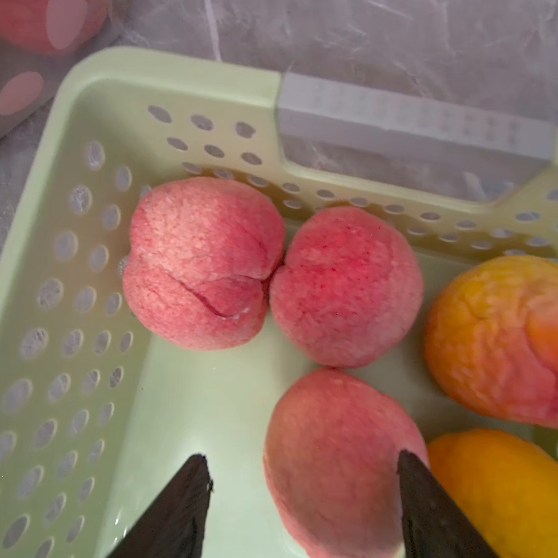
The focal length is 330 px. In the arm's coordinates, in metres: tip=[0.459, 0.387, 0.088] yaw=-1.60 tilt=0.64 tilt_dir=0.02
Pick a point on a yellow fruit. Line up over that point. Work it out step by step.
Yellow fruit: at (529, 504)
Going straight down, the gripper lands at: (305, 460)
Offset right in the image ≈ 0.068 m
Offset up in the image ≈ -0.010 m
Image right, in the arm's axes = (cos(yaw), sin(yaw)) = (cos(-1.60), sin(-1.60)) = (-0.029, -1.000)
Image up, in the arm's axes = (-sin(yaw), cos(yaw)) = (1.000, -0.029)
Move = offset right × image right + offset up × image up = 0.068 × (-0.029, -1.000) + (-0.010) × (1.000, -0.029) = (-0.012, -0.068) m
Goal = tip + move = (0.459, 0.387) + (-0.012, -0.068) = (0.447, 0.319) m
Length of the move = √((-0.012)² + (-0.068)²) = 0.069 m
Already lined up (within 0.02 m)? 0.069 ≥ 0.02, so no
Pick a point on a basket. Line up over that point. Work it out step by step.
Basket: at (83, 409)
Going straight down, the gripper lands at: (305, 460)
Offset right in the image ≈ -0.088 m
Offset up in the image ≈ 0.009 m
Image right, in the arm's axes = (cos(yaw), sin(yaw)) = (cos(-1.60), sin(-1.60)) = (-0.029, -1.000)
Image up, in the arm's axes = (-sin(yaw), cos(yaw)) = (1.000, -0.029)
Move = offset right × image right + offset up × image up = -0.088 × (-0.029, -1.000) + 0.009 × (1.000, -0.029) = (0.012, 0.088) m
Goal = tip + move = (0.459, 0.387) + (0.012, 0.088) = (0.471, 0.475) m
Length of the move = √(0.012² + 0.088²) = 0.089 m
Already lined up (within 0.02 m)? 0.089 ≥ 0.02, so no
